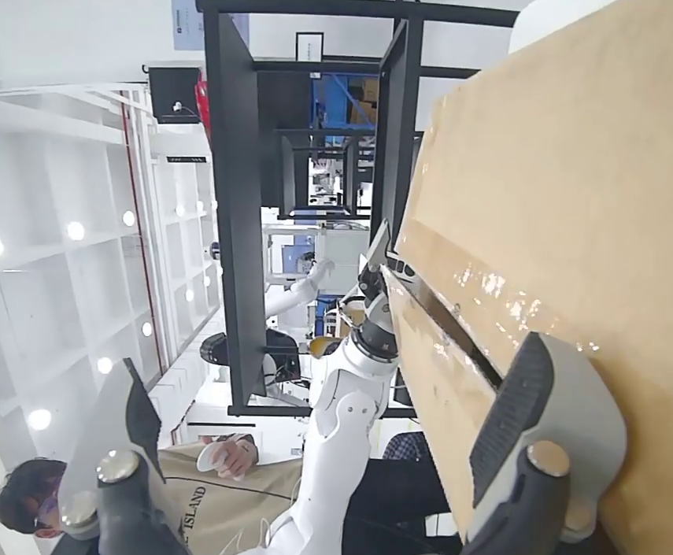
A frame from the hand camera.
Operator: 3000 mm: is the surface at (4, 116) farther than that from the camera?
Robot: yes
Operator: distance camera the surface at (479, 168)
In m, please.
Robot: 0.172 m
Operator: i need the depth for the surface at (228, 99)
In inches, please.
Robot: 27.7 in
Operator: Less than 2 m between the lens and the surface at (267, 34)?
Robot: no
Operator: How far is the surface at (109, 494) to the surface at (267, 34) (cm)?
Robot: 335.2 cm
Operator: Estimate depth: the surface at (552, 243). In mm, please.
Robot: 114 mm
